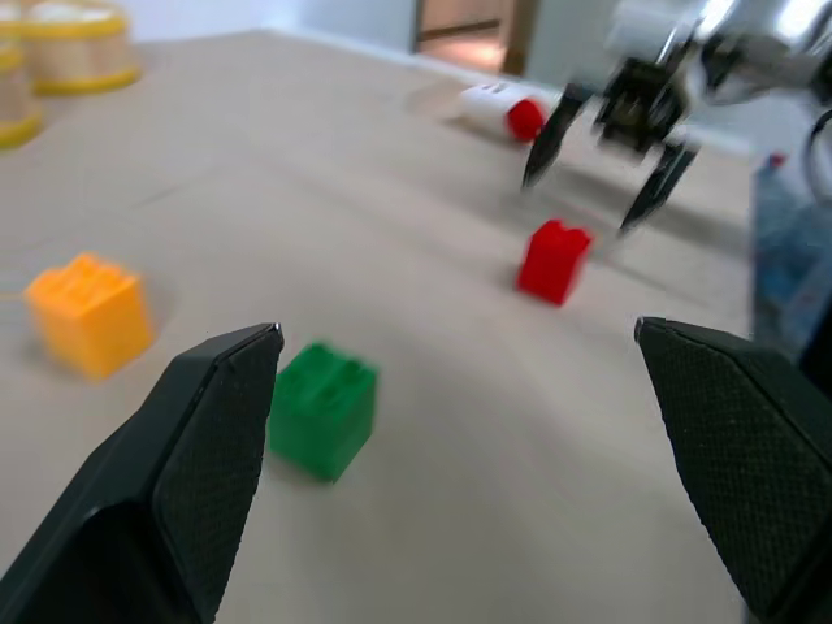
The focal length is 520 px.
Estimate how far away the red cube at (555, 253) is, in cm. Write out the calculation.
True size ≈ 4.4 cm
Endpoints: (538, 297), (566, 228)
Apparent size = sqrt((566 - 538)^2 + (297 - 228)^2) = 74 px
Distance = focal length * true size / apparent size = 520 * 4.4 / 74 = 30.9 cm
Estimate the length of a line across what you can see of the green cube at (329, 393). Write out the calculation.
True size ≈ 4.6 cm
Endpoints: (295, 462), (348, 356)
Apparent size = sqrt((348 - 295)^2 + (462 - 356)^2) = 119 px
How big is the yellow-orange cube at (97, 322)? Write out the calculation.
True size ≈ 5.1 cm
Endpoints: (70, 262), (118, 367)
Apparent size = sqrt((118 - 70)^2 + (367 - 262)^2) = 115 px
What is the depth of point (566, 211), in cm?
42.0
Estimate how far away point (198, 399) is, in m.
0.068
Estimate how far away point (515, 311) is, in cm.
30.3
